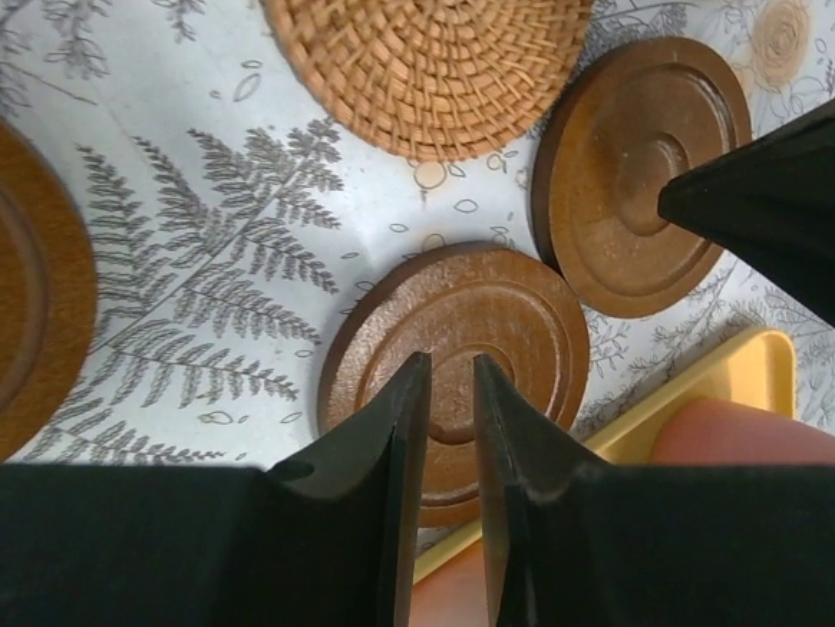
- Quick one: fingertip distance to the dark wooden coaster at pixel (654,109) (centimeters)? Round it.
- Roughly 13cm.
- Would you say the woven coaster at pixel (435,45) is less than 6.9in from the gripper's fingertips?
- Yes.
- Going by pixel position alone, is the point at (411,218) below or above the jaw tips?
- Above.
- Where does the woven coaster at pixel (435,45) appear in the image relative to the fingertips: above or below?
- Above.
